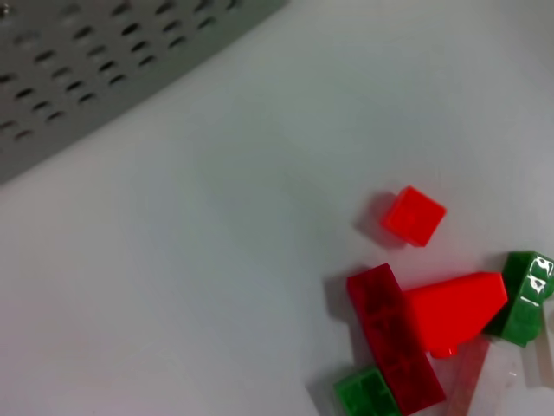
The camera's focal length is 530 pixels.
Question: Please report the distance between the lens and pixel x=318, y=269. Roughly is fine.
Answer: about 18 centimeters

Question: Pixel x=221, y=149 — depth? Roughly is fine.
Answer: about 19 centimeters

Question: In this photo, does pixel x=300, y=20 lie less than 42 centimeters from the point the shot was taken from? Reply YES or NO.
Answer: YES

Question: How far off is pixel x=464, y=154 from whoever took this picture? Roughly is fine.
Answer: about 19 centimeters

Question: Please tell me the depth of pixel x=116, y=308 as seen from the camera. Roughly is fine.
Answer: about 18 centimeters

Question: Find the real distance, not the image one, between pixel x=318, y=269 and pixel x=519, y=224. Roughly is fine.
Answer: about 7 centimeters

